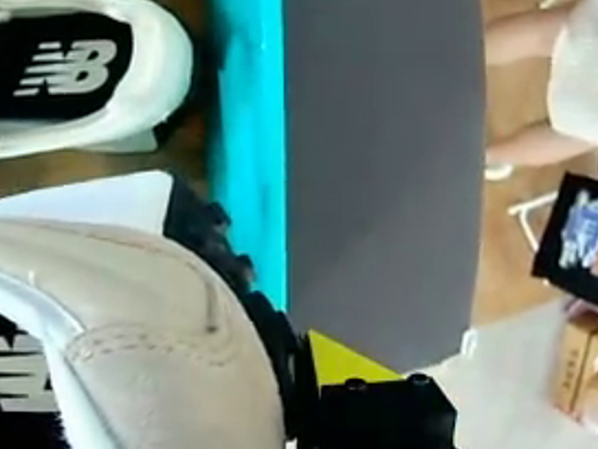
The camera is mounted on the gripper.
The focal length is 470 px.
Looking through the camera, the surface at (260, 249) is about 198 millimeters away.
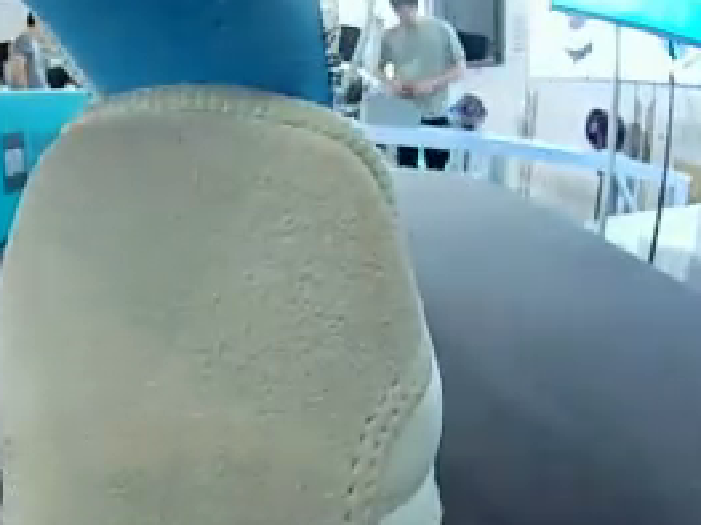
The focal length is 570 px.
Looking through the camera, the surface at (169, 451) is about 59 millimeters away.
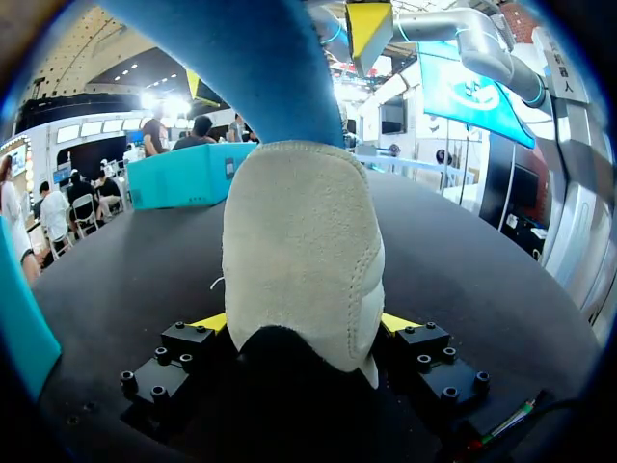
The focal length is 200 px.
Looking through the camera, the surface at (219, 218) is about 347 millimeters away.
